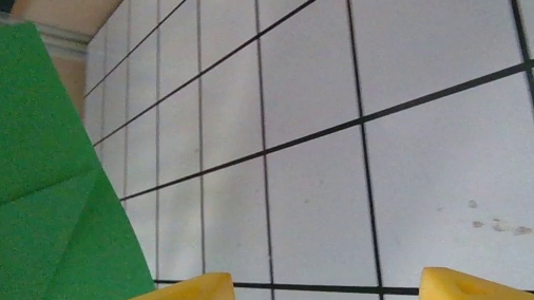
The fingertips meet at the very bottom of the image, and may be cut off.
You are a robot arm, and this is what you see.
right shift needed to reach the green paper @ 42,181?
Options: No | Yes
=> No
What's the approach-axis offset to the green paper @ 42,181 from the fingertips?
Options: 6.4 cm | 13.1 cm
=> 13.1 cm
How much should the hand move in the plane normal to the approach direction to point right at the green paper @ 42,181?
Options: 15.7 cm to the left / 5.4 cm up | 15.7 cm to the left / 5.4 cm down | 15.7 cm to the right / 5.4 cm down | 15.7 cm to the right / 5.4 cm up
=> 15.7 cm to the left / 5.4 cm down
